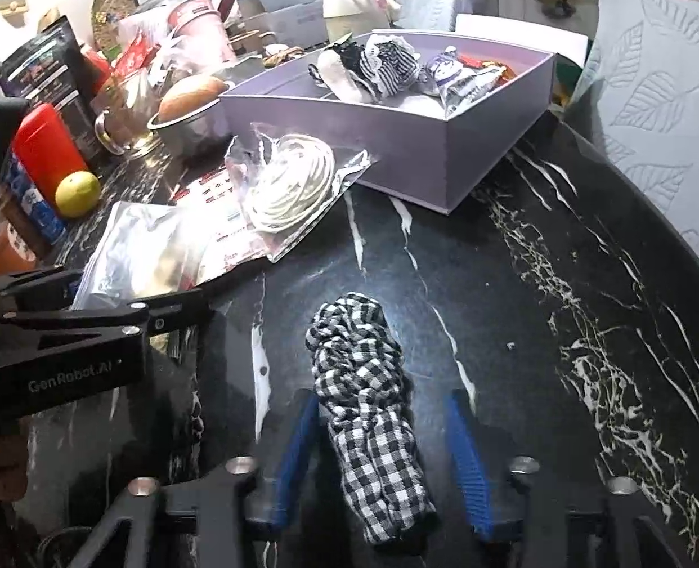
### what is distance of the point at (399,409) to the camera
around 11.6 centimeters

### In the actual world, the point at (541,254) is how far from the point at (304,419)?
around 14.2 centimeters

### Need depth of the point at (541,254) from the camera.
around 16.1 centimeters

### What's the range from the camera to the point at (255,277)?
around 18.9 centimeters

